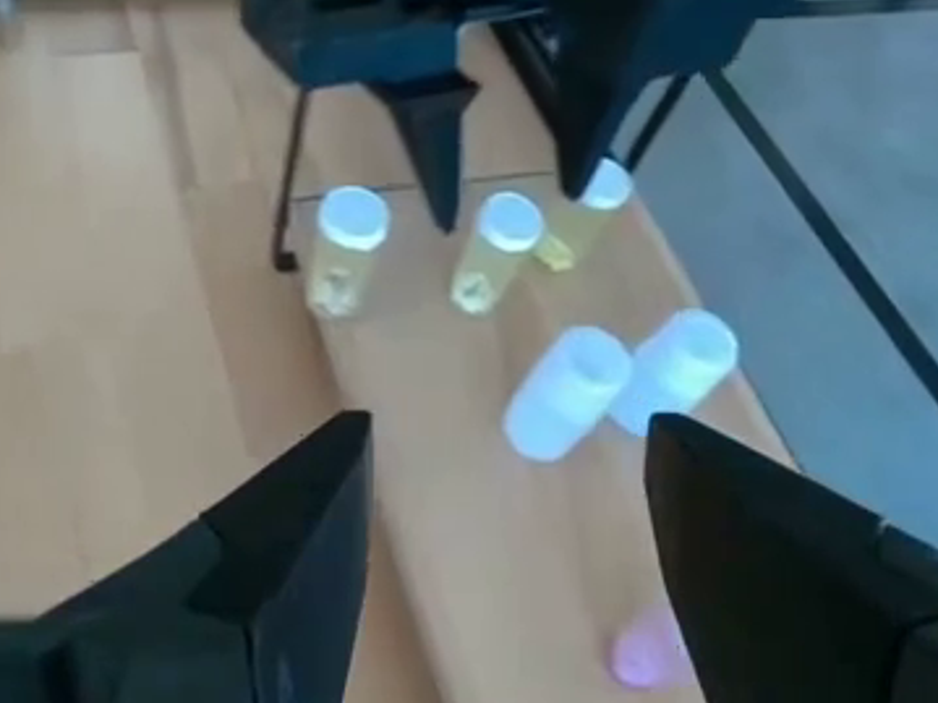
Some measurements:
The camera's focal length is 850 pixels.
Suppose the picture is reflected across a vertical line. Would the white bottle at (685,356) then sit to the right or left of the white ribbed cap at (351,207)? left
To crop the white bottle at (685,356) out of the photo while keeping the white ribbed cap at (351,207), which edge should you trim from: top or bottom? bottom
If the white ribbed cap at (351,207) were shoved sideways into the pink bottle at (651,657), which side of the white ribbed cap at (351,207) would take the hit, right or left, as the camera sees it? right
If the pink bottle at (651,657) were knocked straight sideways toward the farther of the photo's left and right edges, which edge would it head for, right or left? left
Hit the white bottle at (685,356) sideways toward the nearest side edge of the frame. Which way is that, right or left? right
